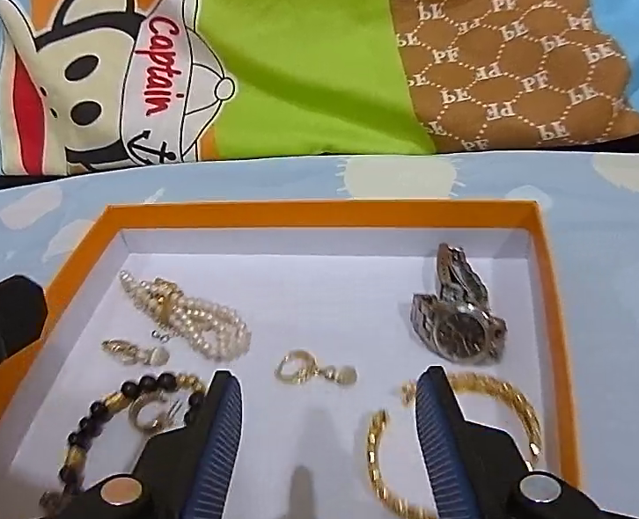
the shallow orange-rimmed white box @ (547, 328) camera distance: 7.2 in
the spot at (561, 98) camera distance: 11.9 in
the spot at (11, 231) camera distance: 12.3 in
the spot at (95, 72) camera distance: 14.5 in
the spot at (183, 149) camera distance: 14.6 in
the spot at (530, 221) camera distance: 8.6 in
